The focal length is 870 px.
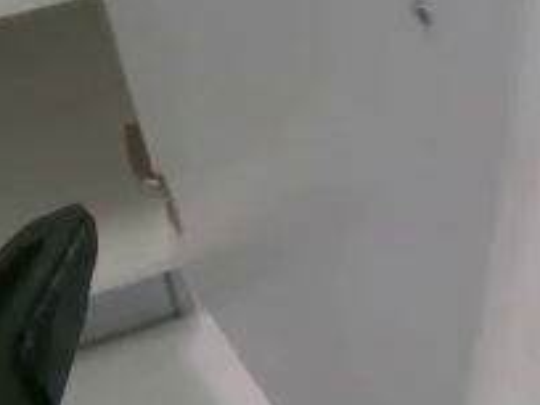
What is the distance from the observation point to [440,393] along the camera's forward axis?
1.088 feet

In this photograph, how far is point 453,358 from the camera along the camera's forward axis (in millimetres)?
304

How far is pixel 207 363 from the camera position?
0.810 metres

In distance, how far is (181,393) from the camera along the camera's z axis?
79.3 centimetres

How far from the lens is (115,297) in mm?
823

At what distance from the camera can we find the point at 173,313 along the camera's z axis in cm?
85.8

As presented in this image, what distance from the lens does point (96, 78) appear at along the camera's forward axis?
0.884 metres

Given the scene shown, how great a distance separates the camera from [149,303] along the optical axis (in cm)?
84.6

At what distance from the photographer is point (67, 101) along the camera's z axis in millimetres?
869
